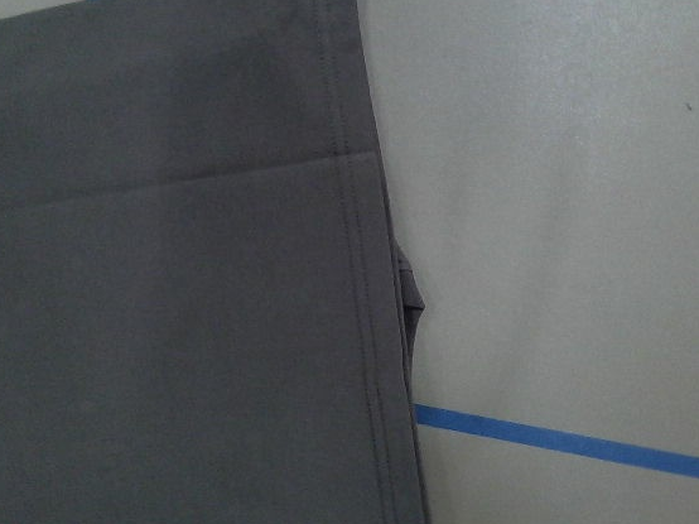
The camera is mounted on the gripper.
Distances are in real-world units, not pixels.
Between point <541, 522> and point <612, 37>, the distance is 24.1 centimetres.
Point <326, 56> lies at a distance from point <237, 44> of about 4.6 centimetres.
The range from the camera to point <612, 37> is 28.2 centimetres.
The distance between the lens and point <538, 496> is 28.3 centimetres.
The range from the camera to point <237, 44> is 30.2 centimetres.
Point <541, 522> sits 28.3 centimetres from the camera.
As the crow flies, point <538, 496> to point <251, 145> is 22.6 centimetres.
